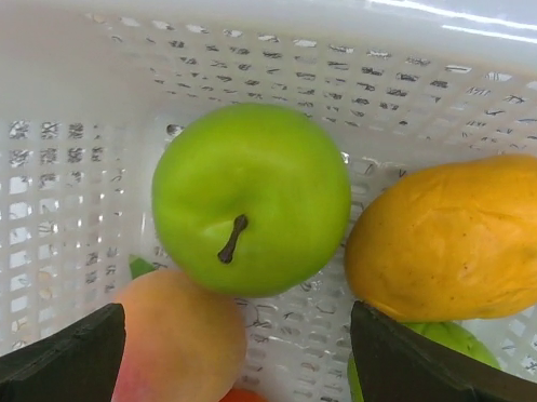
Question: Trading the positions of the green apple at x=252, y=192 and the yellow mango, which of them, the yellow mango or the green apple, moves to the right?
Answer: the green apple

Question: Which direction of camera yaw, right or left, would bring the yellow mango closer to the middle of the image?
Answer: right

